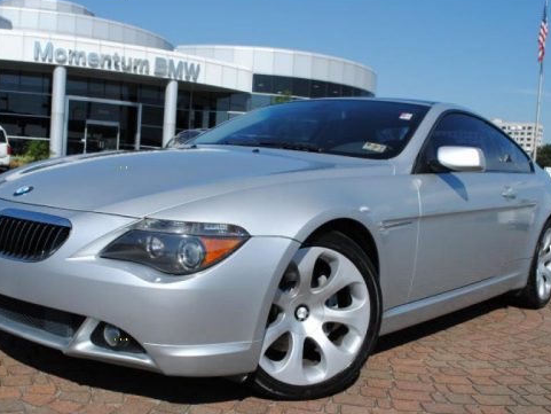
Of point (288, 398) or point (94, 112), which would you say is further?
point (94, 112)

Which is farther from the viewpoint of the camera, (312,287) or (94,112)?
(94,112)

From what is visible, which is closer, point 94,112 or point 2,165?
point 2,165

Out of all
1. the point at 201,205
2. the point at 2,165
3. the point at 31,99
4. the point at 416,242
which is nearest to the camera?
the point at 201,205

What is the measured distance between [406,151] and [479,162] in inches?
16.4

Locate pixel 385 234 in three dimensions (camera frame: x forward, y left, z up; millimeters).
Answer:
(3318, -560, -140)

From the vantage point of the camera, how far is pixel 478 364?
380cm

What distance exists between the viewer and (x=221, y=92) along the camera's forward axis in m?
35.7

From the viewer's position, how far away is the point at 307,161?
338 centimetres

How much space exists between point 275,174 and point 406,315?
1.19 m

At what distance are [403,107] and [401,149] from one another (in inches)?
22.4

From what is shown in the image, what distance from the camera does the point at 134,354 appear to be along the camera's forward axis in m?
2.59

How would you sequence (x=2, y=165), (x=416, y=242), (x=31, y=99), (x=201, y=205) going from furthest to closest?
(x=31, y=99) → (x=2, y=165) → (x=416, y=242) → (x=201, y=205)

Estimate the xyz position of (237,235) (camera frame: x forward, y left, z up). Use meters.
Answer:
(2.62, 0.15, -0.12)

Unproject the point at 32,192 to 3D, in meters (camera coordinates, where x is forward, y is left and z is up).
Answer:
(2.97, 1.13, 0.07)

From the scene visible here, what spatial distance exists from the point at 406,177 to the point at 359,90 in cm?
3799

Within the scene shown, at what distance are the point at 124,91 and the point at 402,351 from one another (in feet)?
102

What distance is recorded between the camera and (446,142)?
13.6 ft

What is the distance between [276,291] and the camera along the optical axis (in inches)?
110

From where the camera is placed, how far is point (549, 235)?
547 centimetres

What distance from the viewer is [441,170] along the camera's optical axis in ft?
12.8

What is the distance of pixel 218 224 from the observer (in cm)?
261

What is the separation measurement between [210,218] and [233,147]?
133cm
